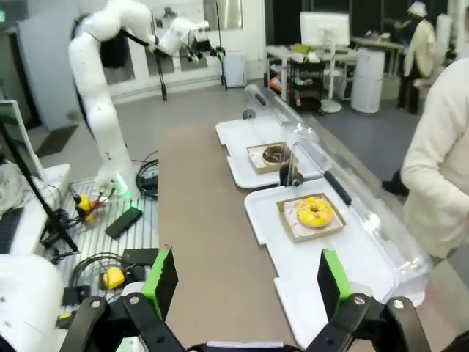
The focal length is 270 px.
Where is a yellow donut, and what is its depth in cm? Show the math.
Location: (315, 213)
Endpoints: (297, 212), (333, 212)
Apparent size = 333 − 297 = 36 px
Real size ≈ 9.2 cm
Depth = focal length × real size / apparent size = 270 × 9.2 / 36 = 69.0 cm
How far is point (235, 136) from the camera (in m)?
1.04
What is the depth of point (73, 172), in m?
2.64
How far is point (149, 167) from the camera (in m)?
1.15
